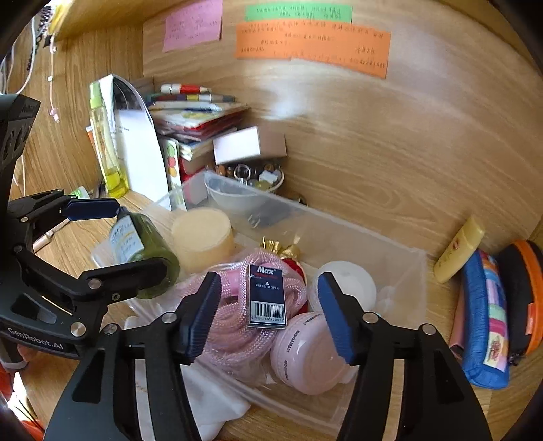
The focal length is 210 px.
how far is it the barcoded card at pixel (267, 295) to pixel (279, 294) 9 millimeters.
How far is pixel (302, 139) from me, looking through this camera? 267 millimeters.
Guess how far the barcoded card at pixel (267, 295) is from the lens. 141 millimeters.
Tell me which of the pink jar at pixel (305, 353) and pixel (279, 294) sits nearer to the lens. The pink jar at pixel (305, 353).
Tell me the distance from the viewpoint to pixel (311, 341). 112 millimeters.
